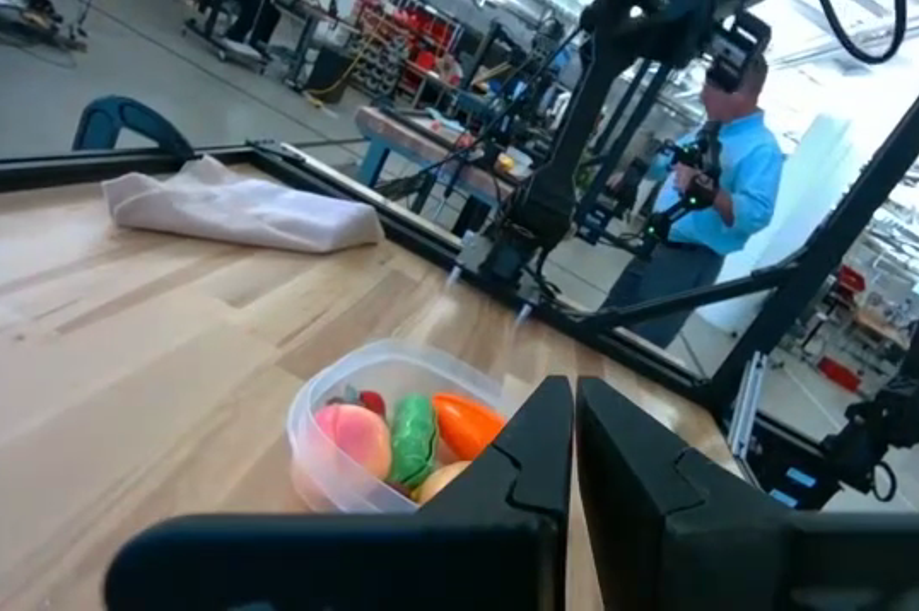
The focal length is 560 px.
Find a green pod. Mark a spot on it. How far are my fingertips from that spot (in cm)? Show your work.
Where the fingertips would meet: at (583, 405), depth ~ 11.0 cm
Green pod: at (415, 415), depth ~ 34.7 cm
Ahead = object depth - fingertip depth = 34.7 - 11.0 = 23.7 cm
Right of the fingertips ~ -8.3 cm
Down from the fingertips ~ 4.8 cm
Distance = sqrt(ahead**2 + right**2 + down**2) = sqrt(23.7**2 + (-8.3)**2 + 4.8**2) = 25.6 cm
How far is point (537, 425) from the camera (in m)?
0.082
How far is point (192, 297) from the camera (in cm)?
40.0
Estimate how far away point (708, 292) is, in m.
0.757
